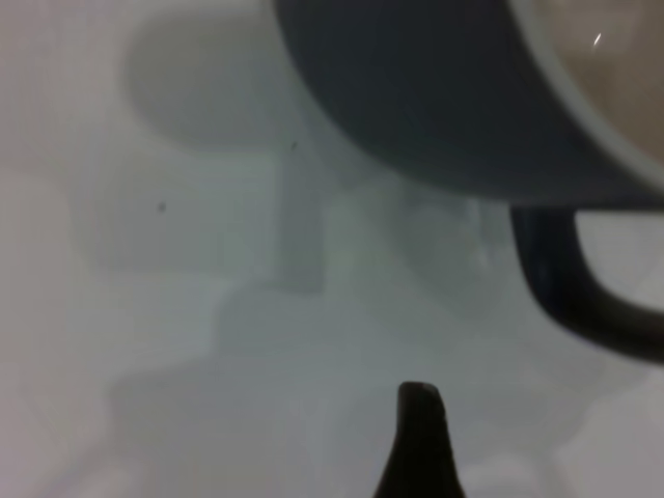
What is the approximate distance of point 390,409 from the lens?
171 mm

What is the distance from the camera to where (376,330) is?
0.164 m

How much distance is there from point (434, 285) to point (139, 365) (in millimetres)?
76

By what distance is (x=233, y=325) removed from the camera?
15.4cm

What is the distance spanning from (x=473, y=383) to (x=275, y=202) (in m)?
0.076

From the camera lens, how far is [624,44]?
164 millimetres

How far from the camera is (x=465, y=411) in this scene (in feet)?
0.582

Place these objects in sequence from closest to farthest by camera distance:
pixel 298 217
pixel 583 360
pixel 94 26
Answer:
pixel 94 26 → pixel 298 217 → pixel 583 360

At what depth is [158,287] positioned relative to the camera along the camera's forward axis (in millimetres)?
147

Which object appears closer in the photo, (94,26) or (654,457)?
(94,26)

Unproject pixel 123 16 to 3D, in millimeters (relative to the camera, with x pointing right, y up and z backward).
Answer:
(-42, 50, -132)

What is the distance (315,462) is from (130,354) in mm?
57

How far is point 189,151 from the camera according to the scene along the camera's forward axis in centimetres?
14.2

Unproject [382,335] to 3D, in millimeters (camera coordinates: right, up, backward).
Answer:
(15, -21, -165)

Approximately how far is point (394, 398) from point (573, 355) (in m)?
0.055

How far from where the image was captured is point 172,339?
15.1cm

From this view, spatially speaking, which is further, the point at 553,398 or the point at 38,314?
the point at 553,398

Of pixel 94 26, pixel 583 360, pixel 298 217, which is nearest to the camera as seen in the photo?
pixel 94 26

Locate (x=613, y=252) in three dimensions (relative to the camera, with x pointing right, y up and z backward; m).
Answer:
(0.080, 0.000, -0.178)

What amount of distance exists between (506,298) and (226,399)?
7.9 cm

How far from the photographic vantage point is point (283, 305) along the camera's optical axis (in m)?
0.156

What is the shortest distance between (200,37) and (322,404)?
0.309 feet

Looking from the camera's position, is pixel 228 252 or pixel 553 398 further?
pixel 553 398
